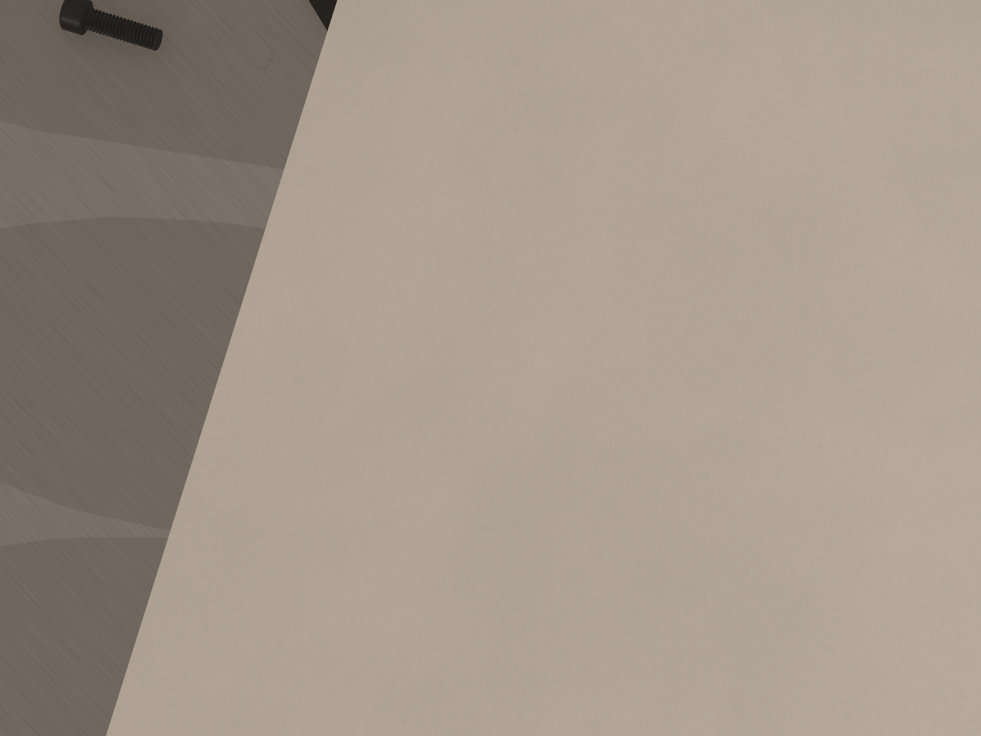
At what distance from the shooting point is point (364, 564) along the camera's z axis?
24.8 cm

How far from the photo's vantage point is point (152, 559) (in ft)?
1.368

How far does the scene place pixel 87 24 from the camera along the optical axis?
0.419 metres

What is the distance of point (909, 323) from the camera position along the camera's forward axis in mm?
251

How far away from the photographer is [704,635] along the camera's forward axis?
24.8cm

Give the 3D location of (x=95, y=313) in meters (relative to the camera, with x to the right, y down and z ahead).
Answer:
(-0.103, -0.014, 0.421)

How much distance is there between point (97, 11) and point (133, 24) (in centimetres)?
1.0

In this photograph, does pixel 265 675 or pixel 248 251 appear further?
pixel 248 251

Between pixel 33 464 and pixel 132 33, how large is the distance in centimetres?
11.5

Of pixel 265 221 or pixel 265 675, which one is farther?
pixel 265 221

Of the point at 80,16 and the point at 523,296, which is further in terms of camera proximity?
the point at 80,16

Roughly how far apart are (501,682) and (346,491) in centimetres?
3.8

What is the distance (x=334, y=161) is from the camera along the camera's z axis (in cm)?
25.2

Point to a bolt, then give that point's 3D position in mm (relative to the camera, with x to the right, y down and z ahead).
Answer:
(106, 24), at (-99, -89, 418)

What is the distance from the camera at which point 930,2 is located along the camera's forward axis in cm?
25.4

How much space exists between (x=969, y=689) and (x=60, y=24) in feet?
0.946

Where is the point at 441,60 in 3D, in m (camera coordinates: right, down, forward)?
(-0.008, -0.048, 0.253)

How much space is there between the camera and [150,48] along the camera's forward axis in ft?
1.384
